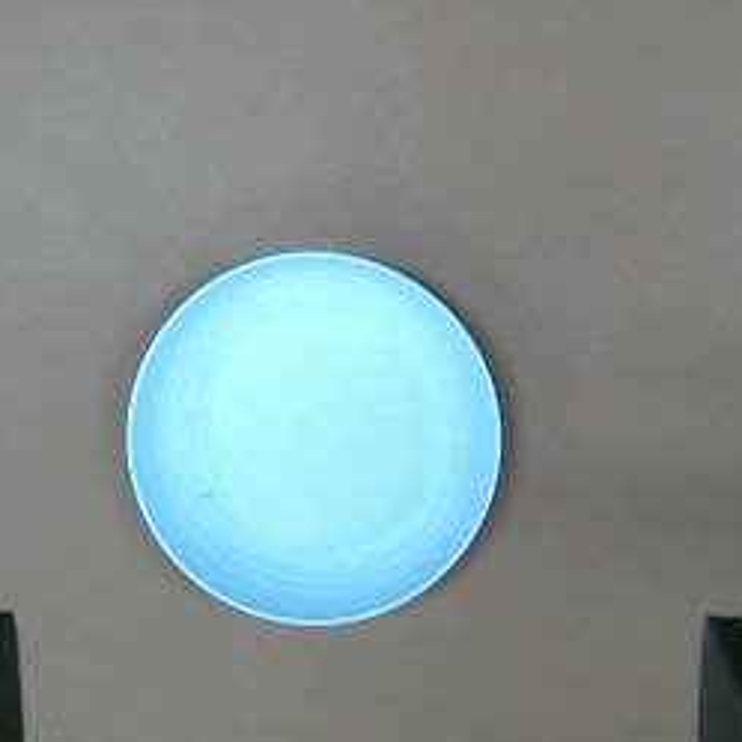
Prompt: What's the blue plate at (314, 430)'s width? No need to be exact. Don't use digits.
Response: twenty centimetres

